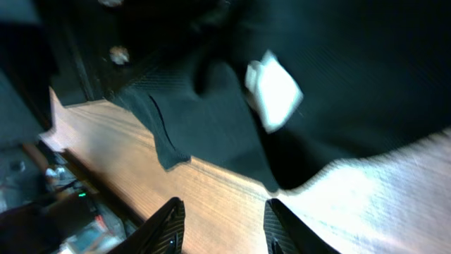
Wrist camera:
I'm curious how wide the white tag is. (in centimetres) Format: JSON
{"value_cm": 2.8}
